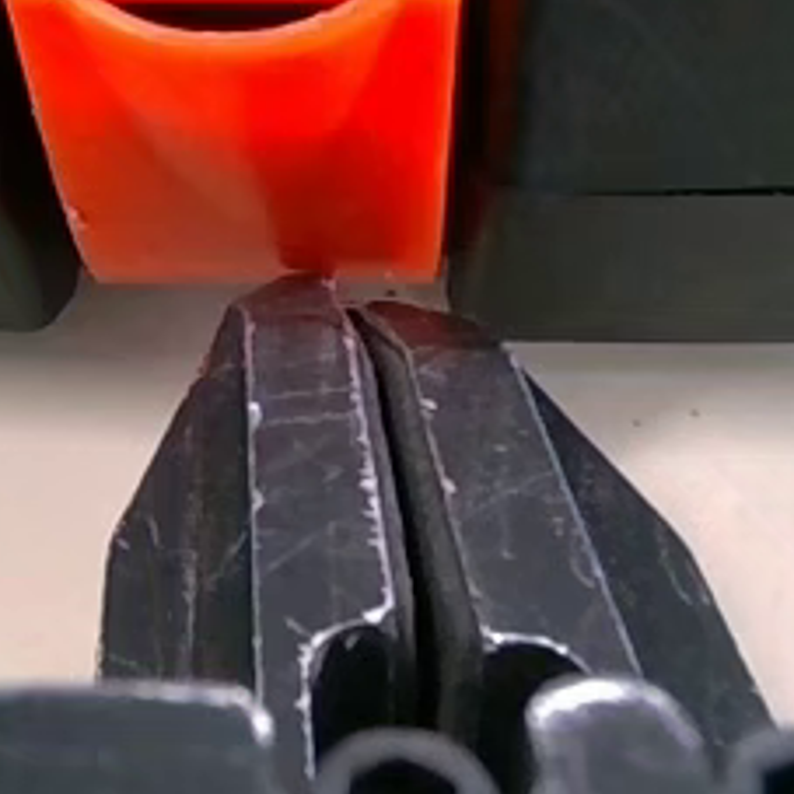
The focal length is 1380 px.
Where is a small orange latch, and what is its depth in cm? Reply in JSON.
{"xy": [215, 148], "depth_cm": 8.5}
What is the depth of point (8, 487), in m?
0.12
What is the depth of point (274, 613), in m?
0.06
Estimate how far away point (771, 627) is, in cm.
11.3
